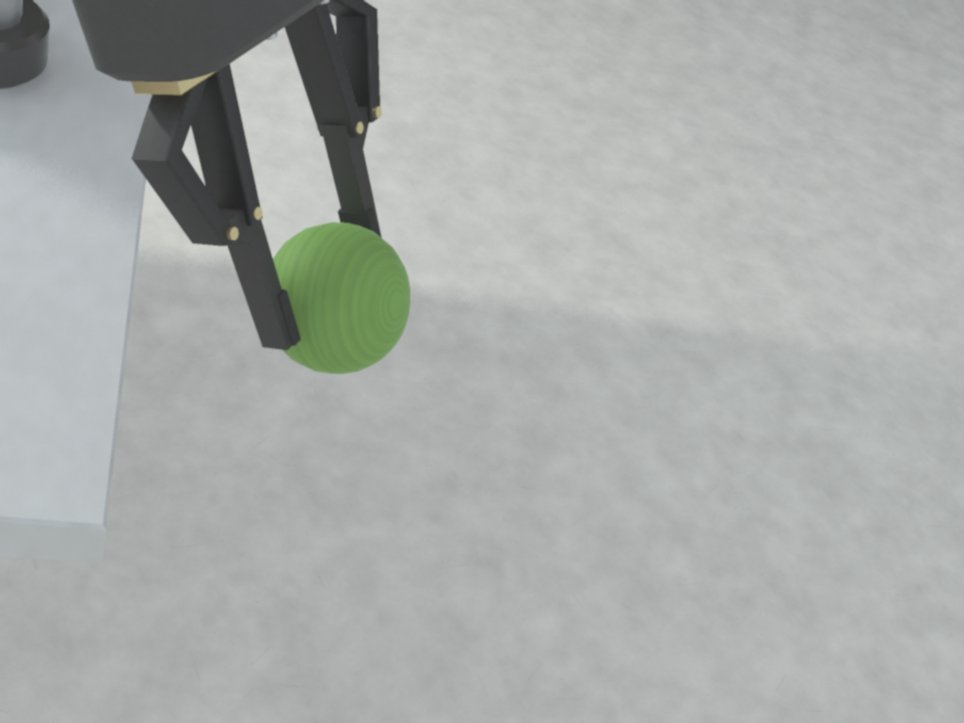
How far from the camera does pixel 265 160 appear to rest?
2.007 meters

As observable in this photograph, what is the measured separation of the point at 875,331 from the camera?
84.01 inches

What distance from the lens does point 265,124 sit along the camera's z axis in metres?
2.079

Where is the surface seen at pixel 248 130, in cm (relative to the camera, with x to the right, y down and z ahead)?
(-37.6, -37.2, 205.4)

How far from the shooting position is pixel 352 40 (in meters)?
0.505

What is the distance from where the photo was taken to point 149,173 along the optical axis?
1.367 feet

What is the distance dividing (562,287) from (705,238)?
1.156 ft

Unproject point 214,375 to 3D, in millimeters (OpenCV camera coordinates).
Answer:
(-343, 18, 1637)

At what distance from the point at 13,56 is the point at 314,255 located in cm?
45.0

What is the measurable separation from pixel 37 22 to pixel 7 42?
35 millimetres

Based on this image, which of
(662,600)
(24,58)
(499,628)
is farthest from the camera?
(662,600)

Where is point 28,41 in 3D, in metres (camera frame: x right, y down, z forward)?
(-0.296, -0.209, 0.833)

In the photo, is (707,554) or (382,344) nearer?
(382,344)

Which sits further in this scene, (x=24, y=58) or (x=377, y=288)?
(x=24, y=58)

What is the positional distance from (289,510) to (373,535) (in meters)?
0.103

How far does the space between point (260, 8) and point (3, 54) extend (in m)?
0.482

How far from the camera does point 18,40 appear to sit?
2.716 feet

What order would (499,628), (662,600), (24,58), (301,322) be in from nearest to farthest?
(301,322) < (24,58) < (499,628) < (662,600)

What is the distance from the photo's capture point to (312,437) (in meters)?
1.605

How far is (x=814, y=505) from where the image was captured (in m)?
1.776

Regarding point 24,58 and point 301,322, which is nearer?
point 301,322

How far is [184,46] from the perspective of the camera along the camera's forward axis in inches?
15.38

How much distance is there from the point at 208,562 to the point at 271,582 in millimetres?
73
